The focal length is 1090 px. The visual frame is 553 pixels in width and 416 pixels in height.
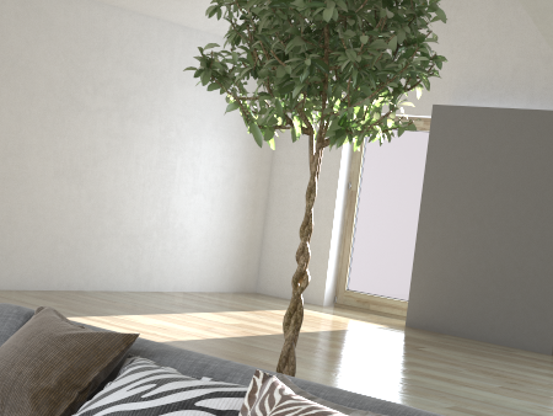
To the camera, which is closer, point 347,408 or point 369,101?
point 347,408

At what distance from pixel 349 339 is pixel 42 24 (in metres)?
3.97

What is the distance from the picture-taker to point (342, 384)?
697 cm

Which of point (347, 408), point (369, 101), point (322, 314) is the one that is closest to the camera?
point (347, 408)

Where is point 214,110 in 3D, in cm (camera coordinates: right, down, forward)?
(-67, -105, 1180)

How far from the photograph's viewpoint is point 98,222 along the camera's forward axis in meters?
10.7

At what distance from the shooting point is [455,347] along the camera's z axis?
9635mm

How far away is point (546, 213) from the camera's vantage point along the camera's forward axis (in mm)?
10053

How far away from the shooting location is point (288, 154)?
1248 cm

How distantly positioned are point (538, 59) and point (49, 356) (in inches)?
328

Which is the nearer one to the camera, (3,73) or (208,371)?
(208,371)

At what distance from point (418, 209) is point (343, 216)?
3.12 feet

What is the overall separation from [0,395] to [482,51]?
8622 mm

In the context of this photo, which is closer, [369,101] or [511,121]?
[369,101]

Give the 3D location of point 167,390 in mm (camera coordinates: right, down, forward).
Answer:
(-279, 468, 2795)

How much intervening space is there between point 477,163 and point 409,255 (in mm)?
1500

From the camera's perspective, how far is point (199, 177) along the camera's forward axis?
38.5ft

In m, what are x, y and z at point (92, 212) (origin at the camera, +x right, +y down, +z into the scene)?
(-1.78, 0.04, 10.64)

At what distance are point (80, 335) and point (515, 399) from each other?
4.69 meters

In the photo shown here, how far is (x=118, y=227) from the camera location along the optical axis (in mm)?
10917

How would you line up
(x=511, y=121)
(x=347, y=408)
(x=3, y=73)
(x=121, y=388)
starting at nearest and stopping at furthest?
(x=347, y=408)
(x=121, y=388)
(x=3, y=73)
(x=511, y=121)

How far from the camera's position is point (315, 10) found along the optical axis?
3.03 meters

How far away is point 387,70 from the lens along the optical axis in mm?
3114
